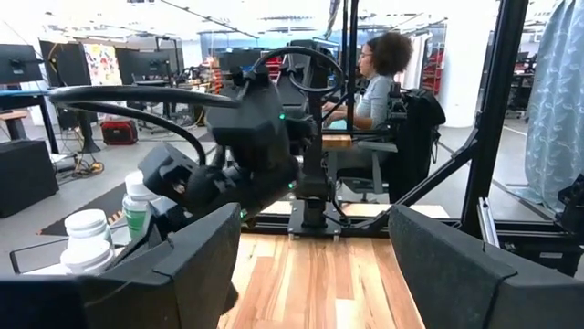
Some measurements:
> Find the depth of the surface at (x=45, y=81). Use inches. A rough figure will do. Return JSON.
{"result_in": 141}
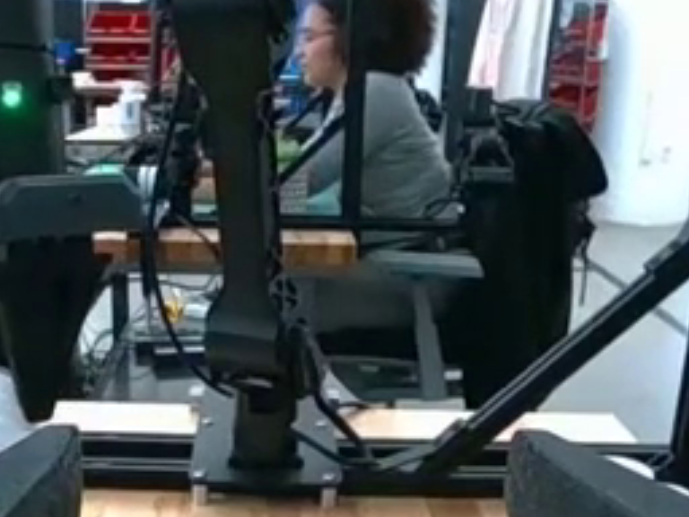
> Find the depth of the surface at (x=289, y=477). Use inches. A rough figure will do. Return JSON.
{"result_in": 28}
